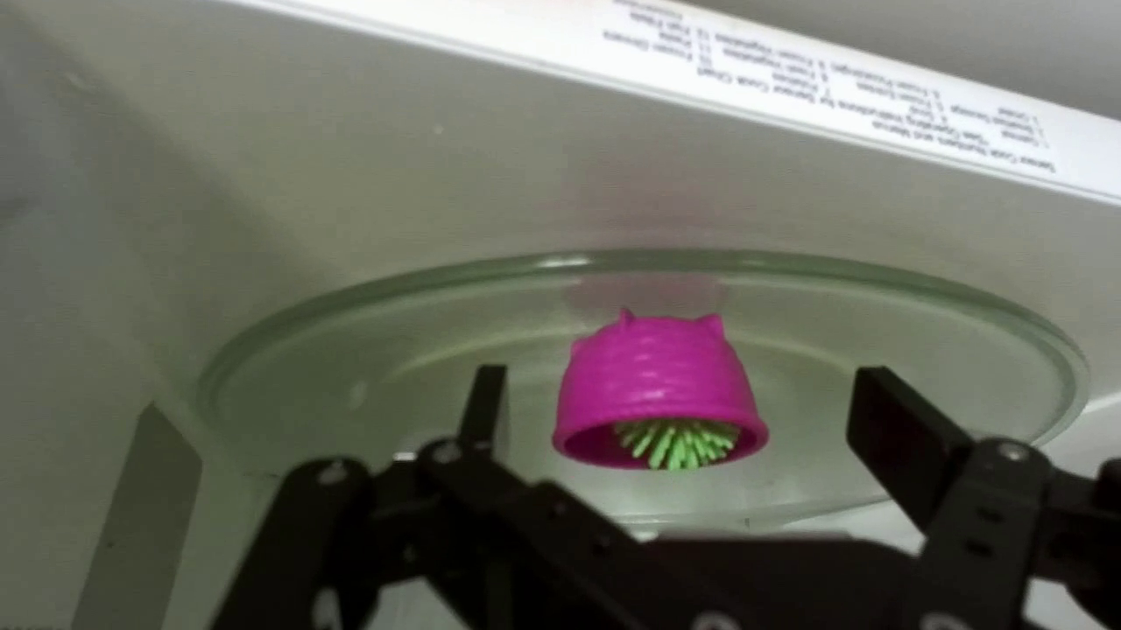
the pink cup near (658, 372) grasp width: 5.4 centimeters.
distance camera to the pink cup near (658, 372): 17.2 centimeters.
